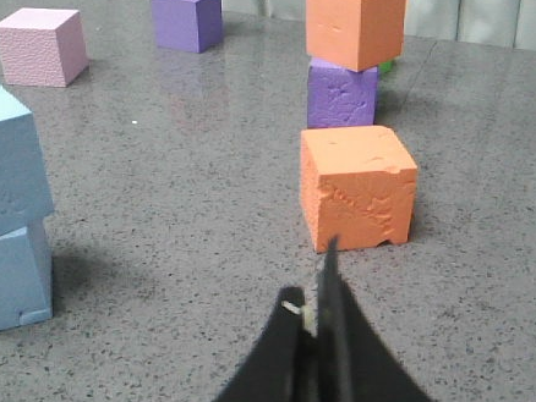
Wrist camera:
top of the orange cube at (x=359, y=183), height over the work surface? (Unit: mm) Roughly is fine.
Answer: Approx. 61 millimetres.
